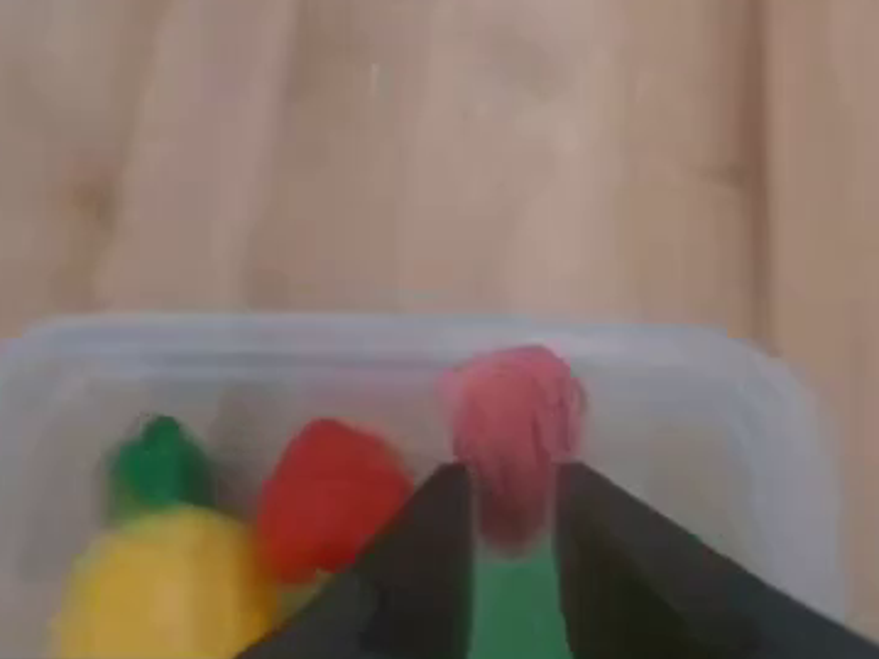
Input: If the yellow toy lemon at (x=172, y=589) and the red toy strawberry at (x=324, y=496) traded places in a tray, with the red toy strawberry at (x=324, y=496) moving to where the yellow toy lemon at (x=172, y=589) is, which way in the image would the red toy strawberry at (x=324, y=496) move, left or right?
Output: Left
Input: To reach the yellow toy lemon at (x=172, y=589) from the image centre, should the gripper move towards or away from the image's right edge?
Output: Away from
